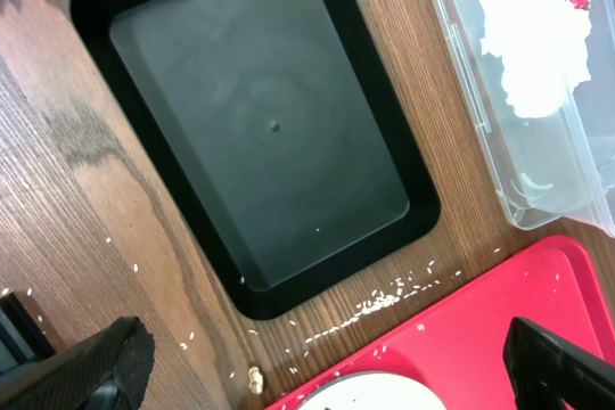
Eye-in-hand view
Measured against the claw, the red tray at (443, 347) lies right.
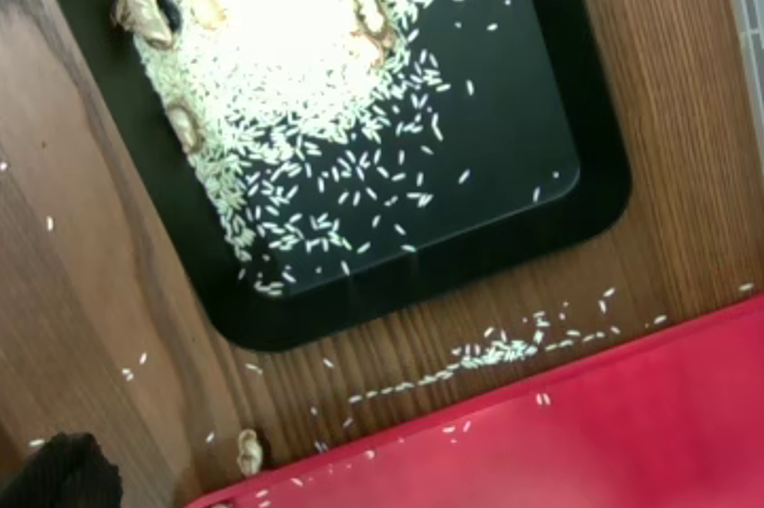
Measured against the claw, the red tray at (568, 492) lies right.
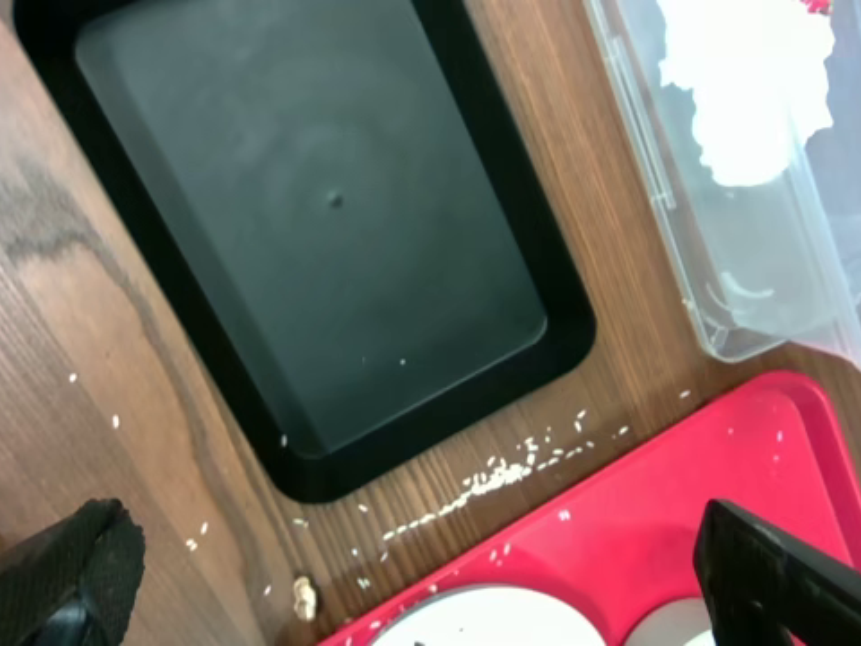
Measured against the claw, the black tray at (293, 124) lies left.
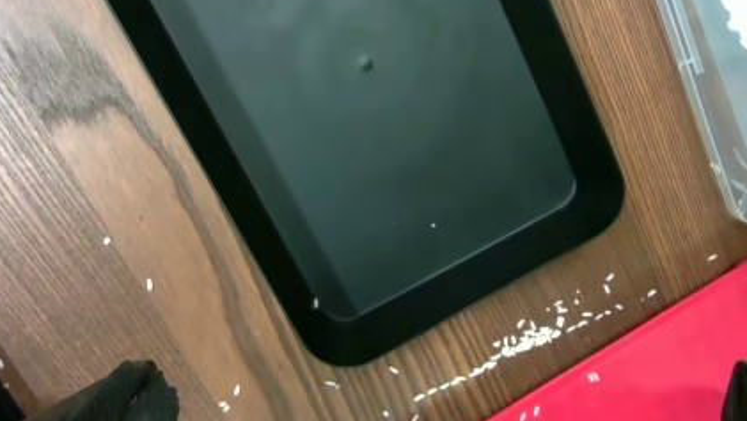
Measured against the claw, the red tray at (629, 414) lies right.
